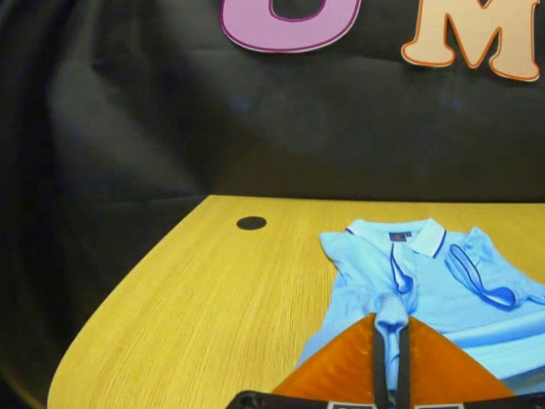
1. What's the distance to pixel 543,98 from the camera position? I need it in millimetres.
432
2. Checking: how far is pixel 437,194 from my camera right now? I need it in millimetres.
587
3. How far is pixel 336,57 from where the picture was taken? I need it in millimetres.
527
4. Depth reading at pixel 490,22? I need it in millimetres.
407
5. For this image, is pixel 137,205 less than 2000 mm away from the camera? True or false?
true
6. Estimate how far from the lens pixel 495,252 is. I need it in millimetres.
356
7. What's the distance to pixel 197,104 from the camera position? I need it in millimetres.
617
